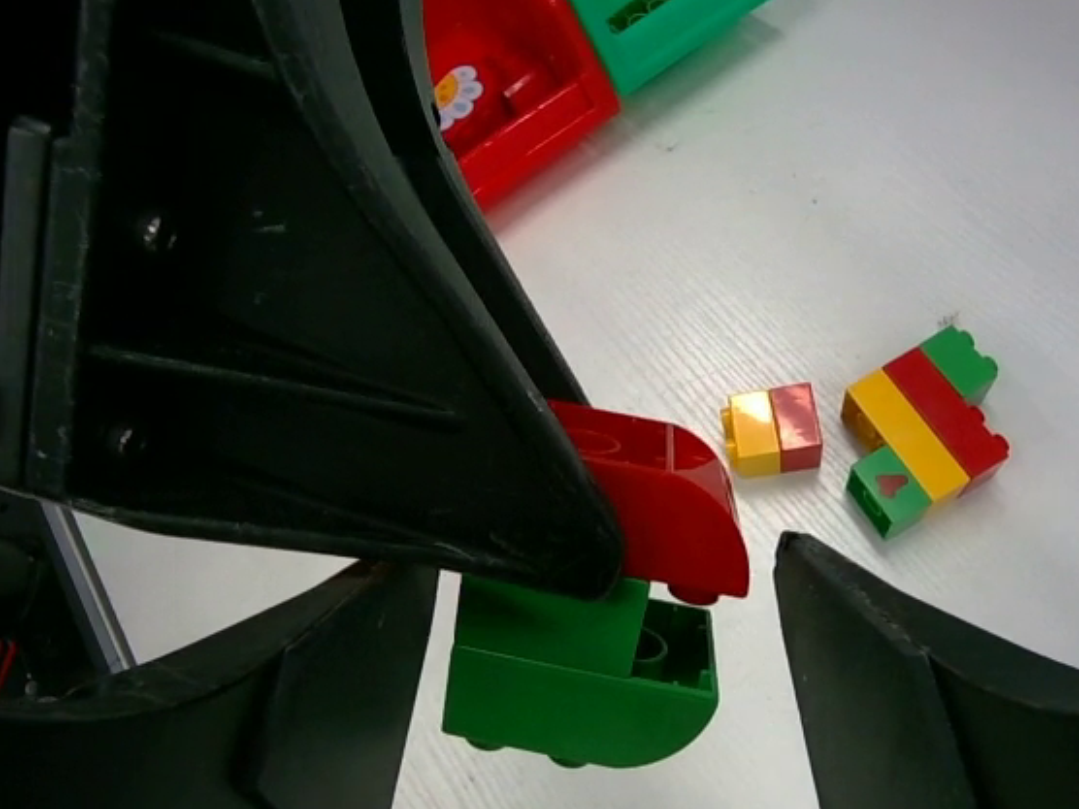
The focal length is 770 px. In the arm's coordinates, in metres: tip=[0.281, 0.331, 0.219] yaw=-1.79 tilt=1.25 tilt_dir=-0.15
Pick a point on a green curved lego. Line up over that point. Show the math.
Green curved lego: at (571, 697)
Where the gripper would land: (602, 548)
Error right in the picture ≈ -0.004 m
Error up in the picture ≈ -0.029 m
Picture right, in the arm's axes = (cos(yaw), sin(yaw)) = (cos(-1.79), sin(-1.79)) = (-0.217, -0.976)
Picture up, in the arm's axes = (-sin(yaw), cos(yaw)) = (0.976, -0.217)
Move = error right × picture right + error up × picture up = -0.004 × (-0.217, -0.976) + (-0.029) × (0.976, -0.217) = (-0.027, 0.010) m
New position = tip + move = (0.281, 0.331) + (-0.027, 0.010) = (0.254, 0.341) m
Distance to move = √((-0.027)² + 0.010²) = 0.029 m
Already lined up (within 0.02 m)? 0.029 ≥ 0.02, so no
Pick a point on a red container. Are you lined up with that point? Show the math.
Red container: at (503, 76)
Where the gripper would land: (602, 548)
Error right in the picture ≈ -0.103 m
Error up in the picture ≈ 0.350 m
Picture right, in the arm's axes = (cos(yaw), sin(yaw)) = (cos(-1.79), sin(-1.79)) = (-0.217, -0.976)
Picture up, in the arm's axes = (-sin(yaw), cos(yaw)) = (0.976, -0.217)
Move = error right × picture right + error up × picture up = -0.103 × (-0.217, -0.976) + 0.350 × (0.976, -0.217) = (0.364, 0.025) m
New position = tip + move = (0.281, 0.331) + (0.364, 0.025) = (0.645, 0.356) m
Distance to move = √(0.364² + 0.025²) = 0.365 m
Lined up (within 0.02 m)? 0.365 ≥ 0.02, so no
